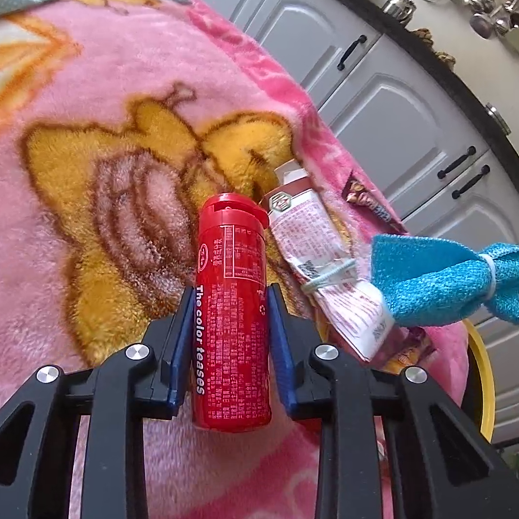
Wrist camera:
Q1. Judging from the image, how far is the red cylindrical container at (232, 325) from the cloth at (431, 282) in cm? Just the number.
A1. 14

